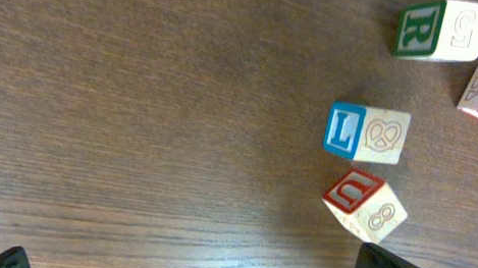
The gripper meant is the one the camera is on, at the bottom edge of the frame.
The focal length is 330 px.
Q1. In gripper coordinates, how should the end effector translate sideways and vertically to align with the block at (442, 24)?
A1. right: 13.2 cm and up: 5.4 cm

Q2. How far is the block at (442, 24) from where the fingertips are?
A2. 18.3 cm

